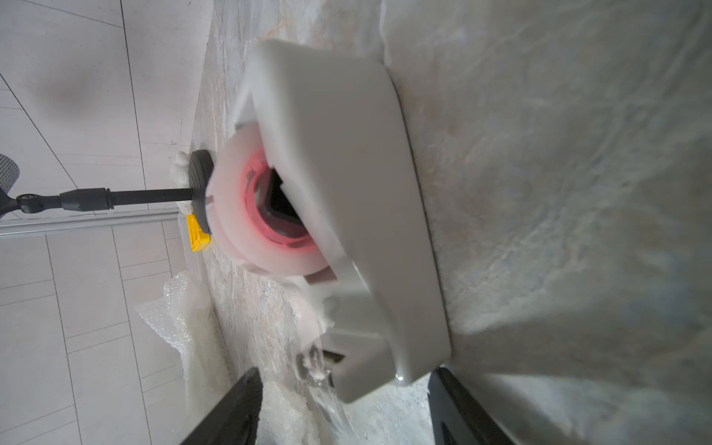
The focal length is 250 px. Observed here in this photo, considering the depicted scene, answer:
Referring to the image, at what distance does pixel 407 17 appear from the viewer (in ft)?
0.296

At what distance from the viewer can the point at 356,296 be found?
0.087m

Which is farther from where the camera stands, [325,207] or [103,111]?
[103,111]

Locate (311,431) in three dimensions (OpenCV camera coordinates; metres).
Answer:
(-0.028, 0.153, 0.206)

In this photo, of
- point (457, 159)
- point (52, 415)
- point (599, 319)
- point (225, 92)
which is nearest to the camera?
point (599, 319)

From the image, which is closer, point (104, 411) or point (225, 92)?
point (225, 92)

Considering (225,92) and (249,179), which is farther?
(225,92)

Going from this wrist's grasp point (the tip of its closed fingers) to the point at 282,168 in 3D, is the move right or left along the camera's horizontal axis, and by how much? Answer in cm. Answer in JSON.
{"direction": "left", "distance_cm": 2.0}

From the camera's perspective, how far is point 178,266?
83.4cm

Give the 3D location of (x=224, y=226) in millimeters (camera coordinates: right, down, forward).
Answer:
(-37, -2, 77)

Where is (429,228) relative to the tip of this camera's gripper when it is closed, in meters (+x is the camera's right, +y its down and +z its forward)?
(0.031, -0.052, 0.001)

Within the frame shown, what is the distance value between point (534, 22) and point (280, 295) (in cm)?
21.6

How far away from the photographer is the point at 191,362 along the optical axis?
43.0 cm

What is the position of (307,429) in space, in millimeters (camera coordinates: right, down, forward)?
(-32, 152, 207)

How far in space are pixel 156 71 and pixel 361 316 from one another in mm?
441

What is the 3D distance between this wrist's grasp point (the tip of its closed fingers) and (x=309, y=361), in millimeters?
16

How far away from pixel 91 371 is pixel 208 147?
0.763m

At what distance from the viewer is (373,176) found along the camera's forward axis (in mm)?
85

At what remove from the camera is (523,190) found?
70 mm

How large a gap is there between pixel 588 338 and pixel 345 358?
0.067 meters

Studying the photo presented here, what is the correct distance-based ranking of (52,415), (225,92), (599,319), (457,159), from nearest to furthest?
(599,319) → (457,159) → (225,92) → (52,415)

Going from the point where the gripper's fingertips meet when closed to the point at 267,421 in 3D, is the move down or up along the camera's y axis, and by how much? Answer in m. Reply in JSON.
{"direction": "down", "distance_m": 0.129}

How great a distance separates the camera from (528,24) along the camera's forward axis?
64 mm

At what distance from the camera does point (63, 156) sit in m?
0.463

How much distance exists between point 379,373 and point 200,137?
0.425m

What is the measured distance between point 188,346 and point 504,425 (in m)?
0.506

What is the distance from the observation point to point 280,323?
0.760 ft
